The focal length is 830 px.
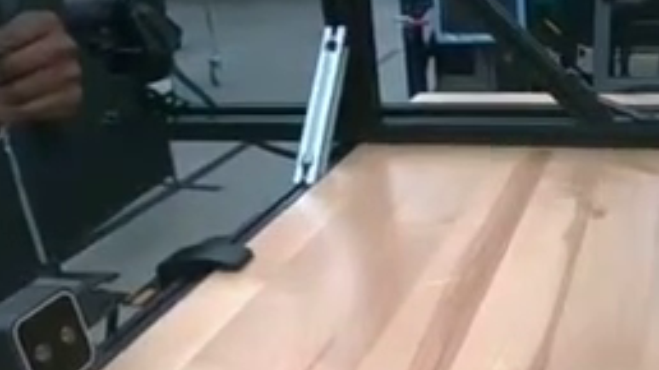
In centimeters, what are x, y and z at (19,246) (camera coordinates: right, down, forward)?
(-95.1, 20.0, 272.2)

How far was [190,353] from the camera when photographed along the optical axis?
45.3cm

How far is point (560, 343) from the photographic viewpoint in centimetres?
41.2

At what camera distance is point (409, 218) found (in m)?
0.601

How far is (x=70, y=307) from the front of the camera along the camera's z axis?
433mm

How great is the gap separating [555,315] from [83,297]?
251 millimetres

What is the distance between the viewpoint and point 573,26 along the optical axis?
106.31 inches

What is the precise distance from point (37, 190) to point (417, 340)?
8.273ft

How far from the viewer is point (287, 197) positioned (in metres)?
0.675

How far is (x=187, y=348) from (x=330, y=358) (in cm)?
8.3

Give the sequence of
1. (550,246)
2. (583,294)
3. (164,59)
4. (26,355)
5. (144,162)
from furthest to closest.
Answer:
(144,162) → (164,59) → (550,246) → (583,294) → (26,355)

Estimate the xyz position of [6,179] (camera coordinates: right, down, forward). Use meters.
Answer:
(-0.965, -0.005, 2.684)

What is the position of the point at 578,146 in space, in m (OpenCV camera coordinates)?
(0.218, -0.034, 0.705)

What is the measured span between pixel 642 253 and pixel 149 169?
294.1 cm

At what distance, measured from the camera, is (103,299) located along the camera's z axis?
0.467m

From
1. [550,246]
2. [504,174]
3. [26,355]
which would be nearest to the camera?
[26,355]

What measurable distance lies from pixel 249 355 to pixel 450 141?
0.371m

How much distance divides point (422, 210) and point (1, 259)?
231.6 cm

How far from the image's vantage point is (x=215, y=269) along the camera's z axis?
55.4 centimetres

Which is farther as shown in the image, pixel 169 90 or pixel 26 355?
pixel 169 90

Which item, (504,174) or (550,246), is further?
(504,174)

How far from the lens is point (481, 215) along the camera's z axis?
0.584m

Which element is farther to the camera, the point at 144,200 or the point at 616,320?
the point at 144,200
